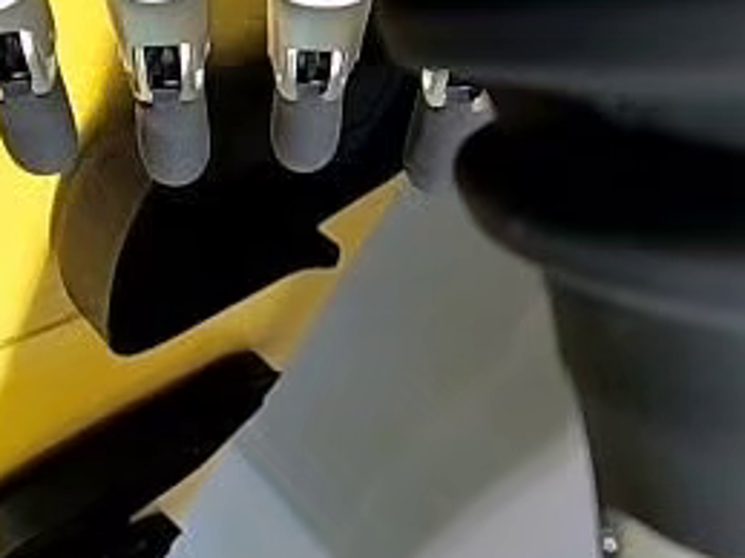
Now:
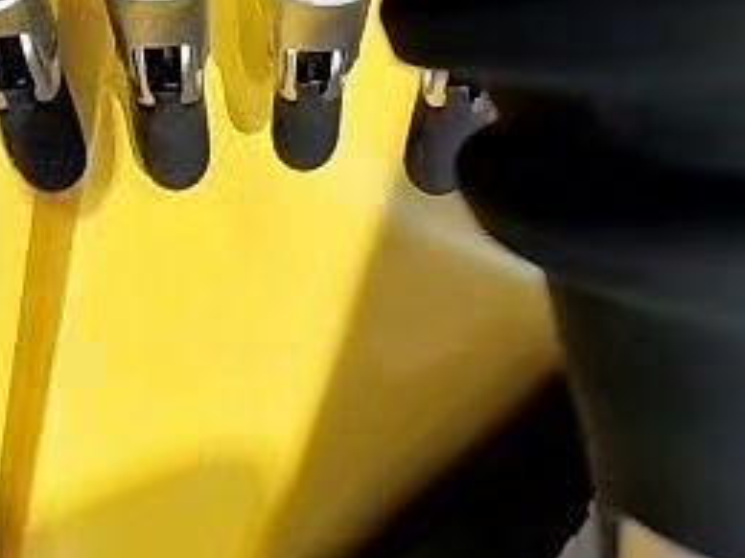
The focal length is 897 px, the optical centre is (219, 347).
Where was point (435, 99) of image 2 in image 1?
on the gripper
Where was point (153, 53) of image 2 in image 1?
on the gripper
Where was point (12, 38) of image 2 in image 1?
on the gripper
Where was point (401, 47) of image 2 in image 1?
on the gripper
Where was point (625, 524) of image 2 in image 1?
on the gripper
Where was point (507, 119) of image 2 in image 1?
on the gripper
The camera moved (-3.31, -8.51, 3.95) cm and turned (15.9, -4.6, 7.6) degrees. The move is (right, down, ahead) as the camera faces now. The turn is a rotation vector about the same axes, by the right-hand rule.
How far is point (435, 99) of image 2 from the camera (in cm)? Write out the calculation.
In image 1: it moves with the camera, so can't triangulate
Depth ≈ 14.6 cm
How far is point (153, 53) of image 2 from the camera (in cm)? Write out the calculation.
In image 1: it moves with the camera, so can't triangulate
Depth ≈ 12.8 cm
